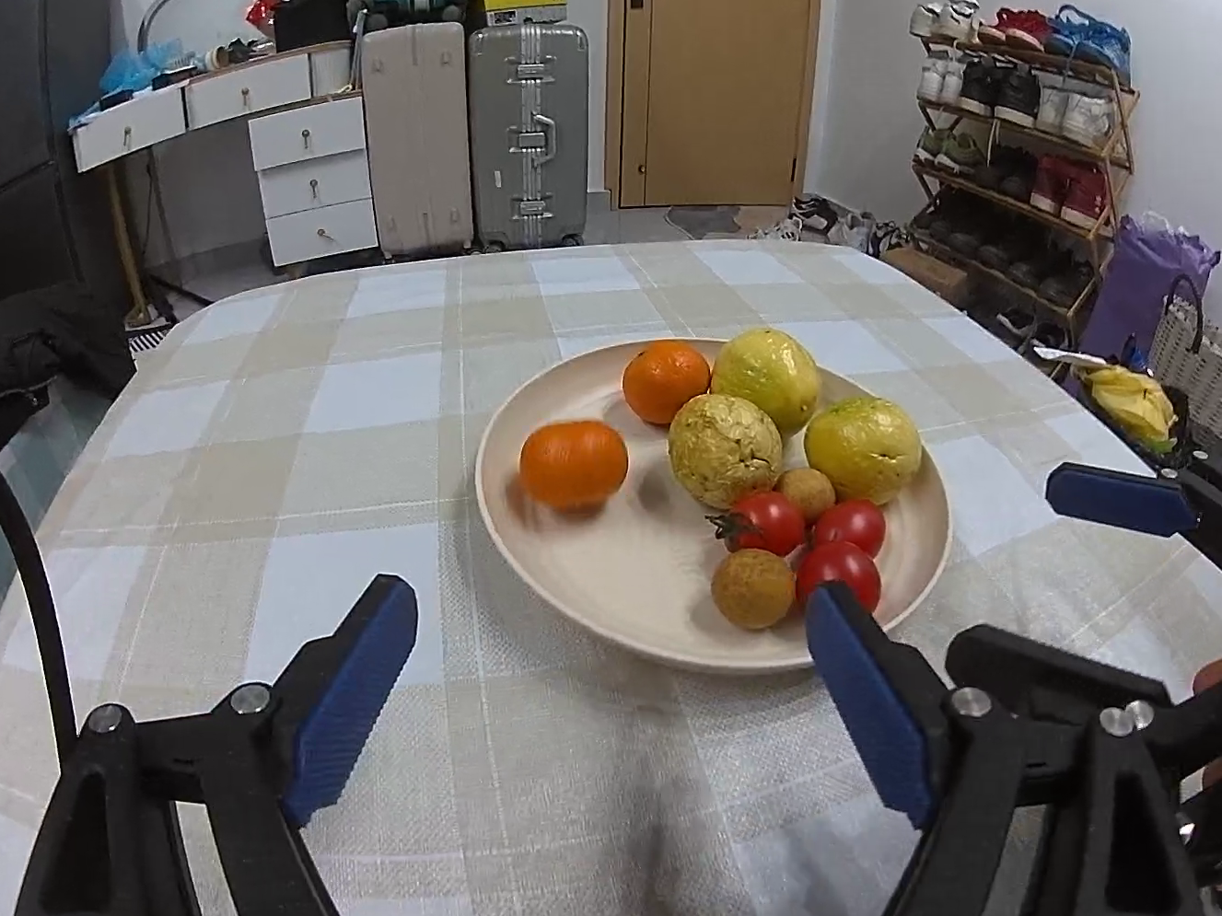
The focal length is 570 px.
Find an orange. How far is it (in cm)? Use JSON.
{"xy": [669, 372], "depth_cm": 25.9}
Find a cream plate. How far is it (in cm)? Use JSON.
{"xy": [627, 572], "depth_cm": 20.5}
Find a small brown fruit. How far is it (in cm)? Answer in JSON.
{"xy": [755, 580], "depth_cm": 17.3}
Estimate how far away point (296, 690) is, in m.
0.065
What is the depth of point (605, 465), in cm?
21.4
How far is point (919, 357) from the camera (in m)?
0.362
